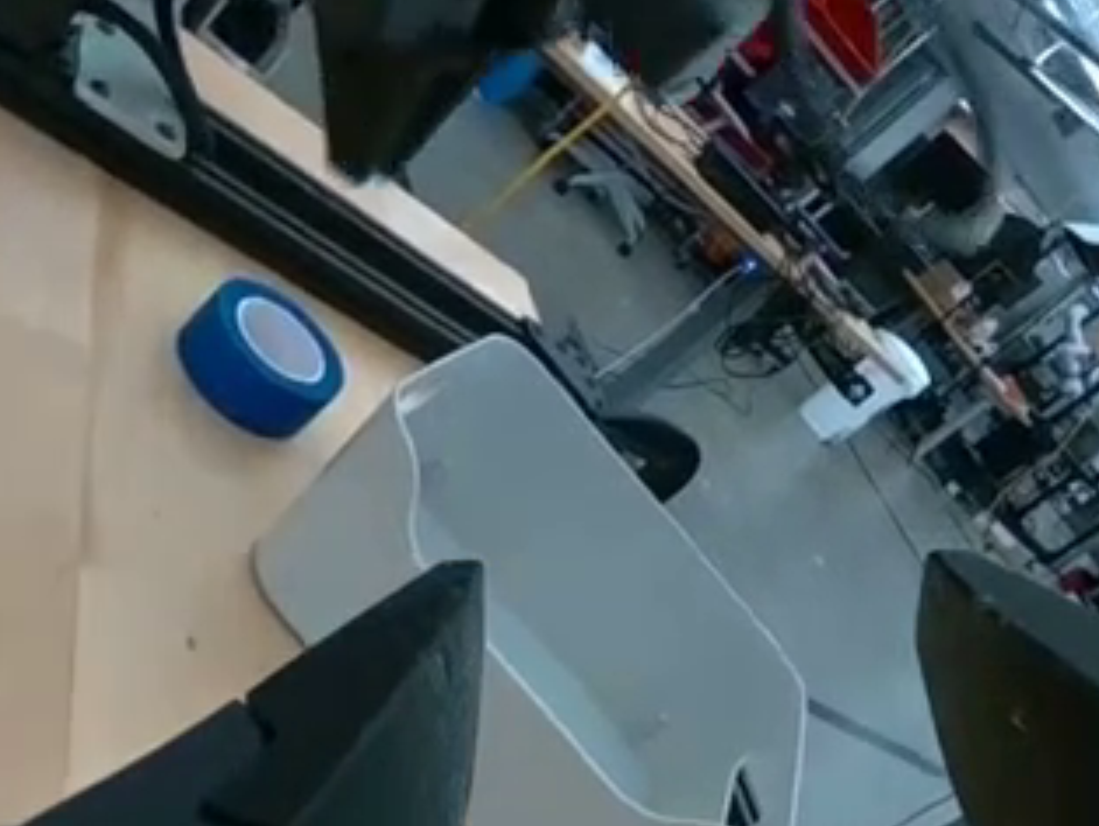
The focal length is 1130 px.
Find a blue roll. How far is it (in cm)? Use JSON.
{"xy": [260, 362], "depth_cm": 41.7}
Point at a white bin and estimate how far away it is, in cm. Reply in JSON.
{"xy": [642, 684], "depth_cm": 48.6}
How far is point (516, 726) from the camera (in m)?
0.353
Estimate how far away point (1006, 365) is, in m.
4.508
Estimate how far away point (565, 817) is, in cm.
35.9
